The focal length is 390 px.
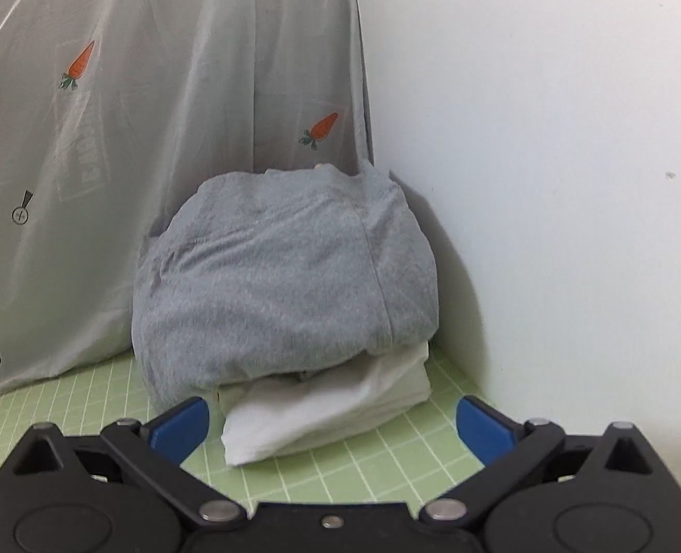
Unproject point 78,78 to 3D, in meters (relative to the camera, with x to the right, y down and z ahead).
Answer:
(-0.331, -0.262, 0.363)

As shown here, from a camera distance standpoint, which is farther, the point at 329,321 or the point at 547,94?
the point at 329,321

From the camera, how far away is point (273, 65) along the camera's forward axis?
449mm

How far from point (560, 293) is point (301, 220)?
0.806 ft

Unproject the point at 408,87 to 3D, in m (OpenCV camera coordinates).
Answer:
(0.077, -0.216, 0.401)

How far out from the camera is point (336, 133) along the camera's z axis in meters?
0.536

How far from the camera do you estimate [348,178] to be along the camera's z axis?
1.524ft

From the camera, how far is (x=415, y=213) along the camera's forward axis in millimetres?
469

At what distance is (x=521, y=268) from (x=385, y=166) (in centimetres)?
26.1

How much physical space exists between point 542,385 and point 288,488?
26.7 cm

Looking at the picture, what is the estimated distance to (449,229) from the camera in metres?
0.412

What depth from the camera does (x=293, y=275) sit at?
352 millimetres

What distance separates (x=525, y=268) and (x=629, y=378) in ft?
0.433

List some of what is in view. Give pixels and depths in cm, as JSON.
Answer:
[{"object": "white wall", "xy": [561, 178], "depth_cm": 24.4}, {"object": "folded grey garment", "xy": [281, 277], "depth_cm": 35.2}, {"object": "green grid mat", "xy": [69, 411], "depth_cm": 45.6}, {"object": "folded white garment", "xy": [328, 411], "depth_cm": 34.9}]

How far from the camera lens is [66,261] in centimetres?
46.5

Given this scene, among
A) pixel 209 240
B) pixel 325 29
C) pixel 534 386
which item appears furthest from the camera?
pixel 325 29

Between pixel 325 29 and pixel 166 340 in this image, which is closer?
pixel 166 340

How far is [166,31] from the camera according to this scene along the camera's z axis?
382 mm
